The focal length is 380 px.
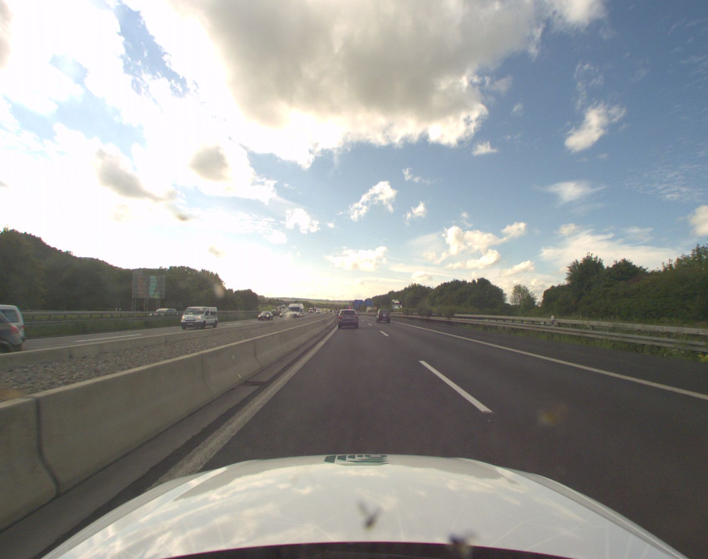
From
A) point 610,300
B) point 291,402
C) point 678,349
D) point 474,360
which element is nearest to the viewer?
point 291,402

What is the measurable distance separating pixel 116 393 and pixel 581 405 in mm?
6480

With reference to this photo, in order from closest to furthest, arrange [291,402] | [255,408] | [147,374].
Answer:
1. [147,374]
2. [255,408]
3. [291,402]

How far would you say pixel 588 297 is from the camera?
188ft

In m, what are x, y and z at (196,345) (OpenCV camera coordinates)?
(-4.16, 1.72, 9.94)

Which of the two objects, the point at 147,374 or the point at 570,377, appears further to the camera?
the point at 570,377

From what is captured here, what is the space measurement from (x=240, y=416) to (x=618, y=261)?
211ft

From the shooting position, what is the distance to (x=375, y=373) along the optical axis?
919 centimetres

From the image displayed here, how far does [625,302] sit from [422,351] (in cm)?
4811

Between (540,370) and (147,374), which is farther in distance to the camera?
(540,370)

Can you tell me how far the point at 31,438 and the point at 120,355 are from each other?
4.52 metres

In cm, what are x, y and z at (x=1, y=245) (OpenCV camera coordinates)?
(-4249, -398, 4624)

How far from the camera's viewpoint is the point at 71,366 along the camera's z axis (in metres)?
5.96

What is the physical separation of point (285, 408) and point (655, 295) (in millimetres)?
54105

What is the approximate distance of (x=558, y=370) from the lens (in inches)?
365

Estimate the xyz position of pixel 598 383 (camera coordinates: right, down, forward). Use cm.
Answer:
(488, 207, 757)

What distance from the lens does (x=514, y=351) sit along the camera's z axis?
13.3 meters

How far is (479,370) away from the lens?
9480mm

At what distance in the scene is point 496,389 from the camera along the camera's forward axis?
7189 millimetres

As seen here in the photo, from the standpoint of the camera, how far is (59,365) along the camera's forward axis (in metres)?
6.01

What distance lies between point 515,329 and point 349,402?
22.2 metres

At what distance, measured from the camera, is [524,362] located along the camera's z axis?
10.7 metres

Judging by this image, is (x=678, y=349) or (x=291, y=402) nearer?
(x=291, y=402)
